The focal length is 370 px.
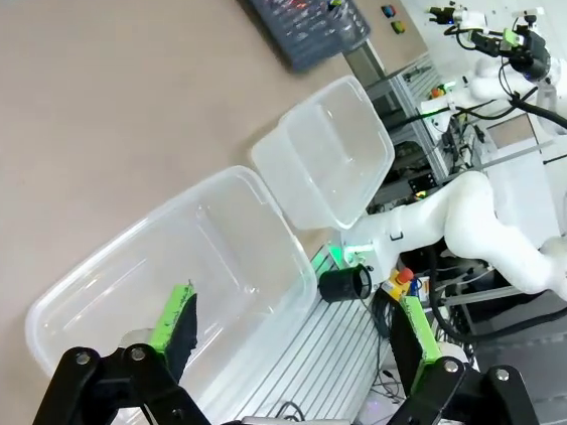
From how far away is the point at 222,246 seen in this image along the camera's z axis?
520 millimetres

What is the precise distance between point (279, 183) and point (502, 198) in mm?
1794

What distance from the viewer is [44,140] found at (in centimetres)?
36.6

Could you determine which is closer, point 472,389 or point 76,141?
point 472,389

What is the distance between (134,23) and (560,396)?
2904mm

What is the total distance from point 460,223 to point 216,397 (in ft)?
1.97

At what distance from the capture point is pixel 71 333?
0.34 meters

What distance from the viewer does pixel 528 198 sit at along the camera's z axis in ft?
5.74

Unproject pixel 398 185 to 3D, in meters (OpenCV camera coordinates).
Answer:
(0.671, -0.155, 2.061)

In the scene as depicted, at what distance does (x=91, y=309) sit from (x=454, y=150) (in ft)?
7.21

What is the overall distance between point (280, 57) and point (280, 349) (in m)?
0.62

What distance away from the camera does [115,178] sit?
42.5 centimetres

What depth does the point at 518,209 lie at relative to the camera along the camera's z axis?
1.78m

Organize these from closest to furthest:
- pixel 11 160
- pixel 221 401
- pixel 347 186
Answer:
pixel 11 160 → pixel 221 401 → pixel 347 186

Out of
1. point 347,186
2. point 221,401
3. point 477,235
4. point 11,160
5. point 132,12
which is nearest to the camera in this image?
point 11,160

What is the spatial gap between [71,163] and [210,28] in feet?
1.25

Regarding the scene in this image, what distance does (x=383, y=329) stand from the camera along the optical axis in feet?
3.32

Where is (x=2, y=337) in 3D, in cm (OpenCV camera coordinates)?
(-29.0, 13.2, 28.3)

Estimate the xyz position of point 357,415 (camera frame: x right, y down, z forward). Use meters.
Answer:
(0.197, 0.538, 0.854)

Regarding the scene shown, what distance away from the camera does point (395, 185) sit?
2.09m

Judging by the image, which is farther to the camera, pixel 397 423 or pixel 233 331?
pixel 233 331

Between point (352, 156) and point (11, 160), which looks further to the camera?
point (352, 156)

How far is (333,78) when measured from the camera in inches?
34.56
